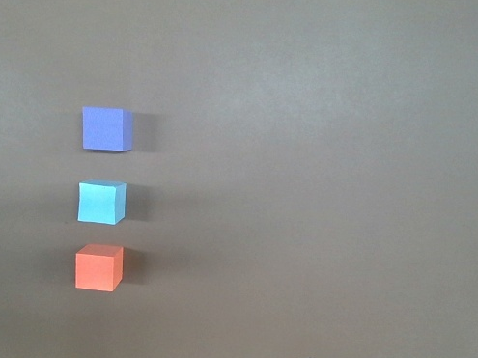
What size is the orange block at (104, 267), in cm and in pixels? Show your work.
Physical span ≈ 7.5 cm
Edges: (75, 266), (121, 268)
Span in the image = √((121 − 75)² + (268 − 266)²) = 46 px
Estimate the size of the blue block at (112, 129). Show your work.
Physical span ≈ 7.4 cm
Edges: (83, 129), (132, 129)
Span in the image = 132 − 83 = 49 px
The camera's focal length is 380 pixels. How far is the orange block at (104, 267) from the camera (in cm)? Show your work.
Distance = focal length × physical span / span in the image = 380 × 7.5 / 46 = 62.0 cm
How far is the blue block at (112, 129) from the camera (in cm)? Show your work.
Distance = focal length × physical span / span in the image = 380 × 7.4 / 49 = 57.4 cm
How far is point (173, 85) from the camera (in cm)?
58.7
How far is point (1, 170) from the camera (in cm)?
63.1
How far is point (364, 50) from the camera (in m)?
0.565
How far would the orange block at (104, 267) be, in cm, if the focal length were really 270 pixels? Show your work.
Distance = focal length × physical span / span in the image = 270 × 7.5 / 46 = 44.0 cm
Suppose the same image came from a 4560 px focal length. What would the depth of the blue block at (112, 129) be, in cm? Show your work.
Distance = focal length × physical span / span in the image = 4560 × 7.4 / 49 = 688.7 cm
